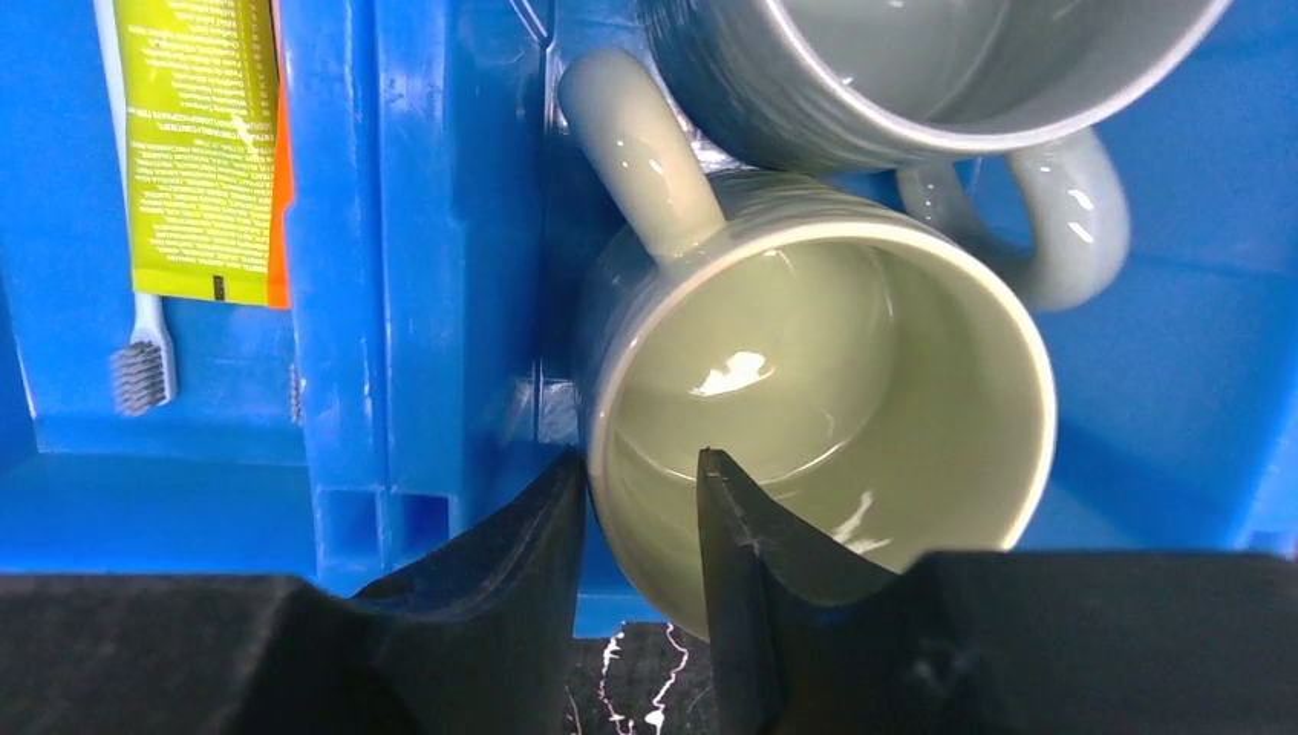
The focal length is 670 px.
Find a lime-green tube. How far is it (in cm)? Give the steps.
Location: (196, 42)
Endpoints: (127, 152), (273, 152)
Size in the image = 273 - 127 = 146 px
Real size: about 3.5 cm
Distance = focal length * real size / size in the image = 670 * 3.5 / 146 = 16.1 cm
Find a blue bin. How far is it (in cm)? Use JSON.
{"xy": [452, 215], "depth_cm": 8.7}
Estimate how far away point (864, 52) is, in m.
0.178
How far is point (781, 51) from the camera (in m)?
0.106
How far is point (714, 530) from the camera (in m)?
0.111
